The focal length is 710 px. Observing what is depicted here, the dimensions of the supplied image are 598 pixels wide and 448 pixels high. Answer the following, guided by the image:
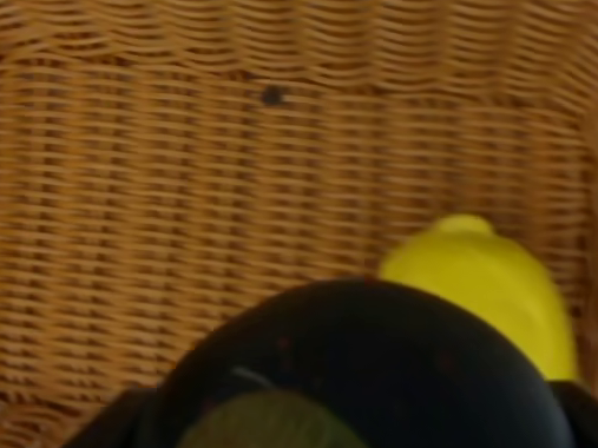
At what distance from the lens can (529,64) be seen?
24.8cm

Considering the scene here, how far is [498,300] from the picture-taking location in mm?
204

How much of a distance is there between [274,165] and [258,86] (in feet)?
0.10

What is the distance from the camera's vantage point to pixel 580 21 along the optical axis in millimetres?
227

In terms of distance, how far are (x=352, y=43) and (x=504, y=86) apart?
0.193ft

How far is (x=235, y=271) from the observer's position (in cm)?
26.3

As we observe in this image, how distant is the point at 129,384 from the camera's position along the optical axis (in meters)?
0.26

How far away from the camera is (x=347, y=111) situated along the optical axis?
26.4cm

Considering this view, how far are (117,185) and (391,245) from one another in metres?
0.10

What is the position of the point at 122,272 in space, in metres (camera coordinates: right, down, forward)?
(-0.065, 0.018, 0.266)

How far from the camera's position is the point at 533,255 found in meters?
0.25

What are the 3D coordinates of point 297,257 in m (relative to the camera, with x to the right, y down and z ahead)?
(0.000, 0.012, 0.261)

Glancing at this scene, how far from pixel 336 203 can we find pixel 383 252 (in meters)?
0.03

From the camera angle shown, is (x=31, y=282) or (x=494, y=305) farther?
(x=31, y=282)

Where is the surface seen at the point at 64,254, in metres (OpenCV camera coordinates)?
(-0.087, 0.011, 0.268)

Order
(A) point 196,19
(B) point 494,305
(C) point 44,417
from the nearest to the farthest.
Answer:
1. (C) point 44,417
2. (B) point 494,305
3. (A) point 196,19

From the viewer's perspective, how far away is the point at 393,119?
26.3cm

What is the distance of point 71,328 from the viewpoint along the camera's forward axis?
266 millimetres

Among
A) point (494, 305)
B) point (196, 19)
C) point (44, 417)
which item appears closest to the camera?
point (44, 417)

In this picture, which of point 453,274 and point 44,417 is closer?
point 44,417

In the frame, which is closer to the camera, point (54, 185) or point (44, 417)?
point (44, 417)
